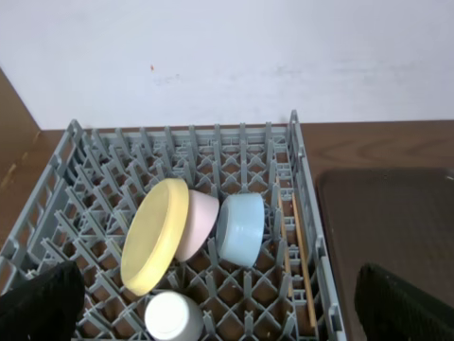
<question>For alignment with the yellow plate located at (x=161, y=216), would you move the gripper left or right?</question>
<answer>left</answer>
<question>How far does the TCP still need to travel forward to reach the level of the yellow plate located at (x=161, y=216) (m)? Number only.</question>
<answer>0.291</answer>
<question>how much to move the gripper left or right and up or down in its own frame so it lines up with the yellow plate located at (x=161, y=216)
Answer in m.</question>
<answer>0.076 to the left and 0.177 down</answer>
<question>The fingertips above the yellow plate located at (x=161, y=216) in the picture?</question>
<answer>no</answer>
